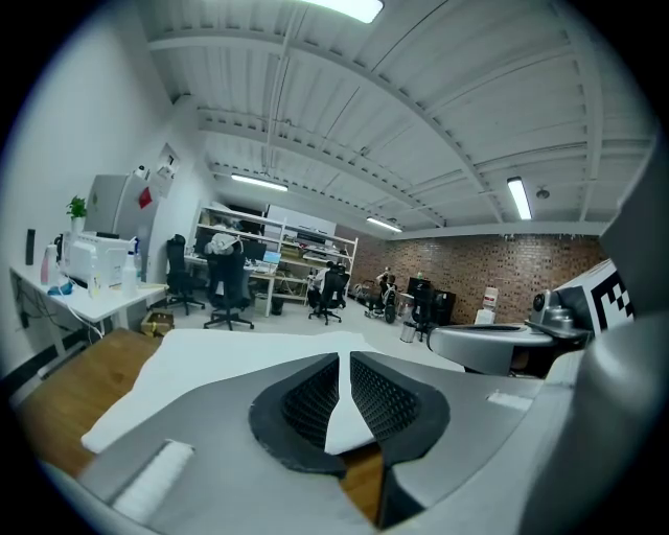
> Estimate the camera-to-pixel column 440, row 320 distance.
9.4 ft
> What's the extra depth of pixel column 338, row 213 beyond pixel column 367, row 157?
7.3 ft
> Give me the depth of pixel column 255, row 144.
6.6 ft
